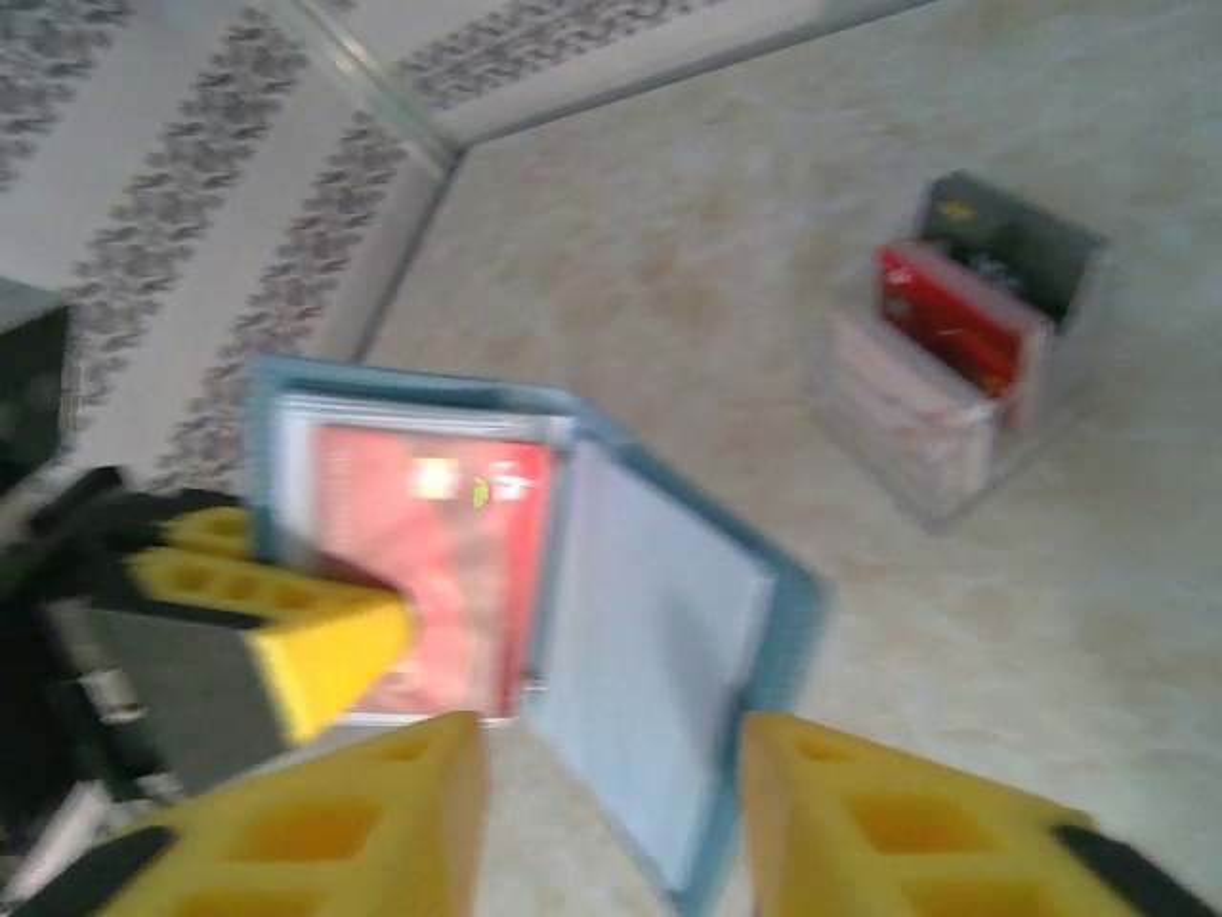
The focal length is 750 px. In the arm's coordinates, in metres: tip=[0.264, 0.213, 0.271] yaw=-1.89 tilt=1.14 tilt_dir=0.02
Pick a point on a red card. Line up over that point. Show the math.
Red card: at (430, 554)
Where the gripper would land: (1033, 883)
Gap right in the image: about -0.080 m
Gap up in the image: about 0.063 m
Image right, in the arm's axes = (cos(yaw), sin(yaw)) = (cos(-1.89), sin(-1.89)) = (-0.314, -0.949)
Image up, in the arm's axes = (-sin(yaw), cos(yaw)) = (0.949, -0.314)
Move = gap right * image right + gap up * image up = -0.080 * (-0.314, -0.949) + 0.063 * (0.949, -0.314) = (0.085, 0.056) m
New position = tip + move = (0.264, 0.213) + (0.085, 0.056) = (0.349, 0.269) m
Distance to move = sqrt(0.085^2 + 0.056^2) = 0.102 m
Already lined up (within 0.02 m)? 0.102 >= 0.02, so no
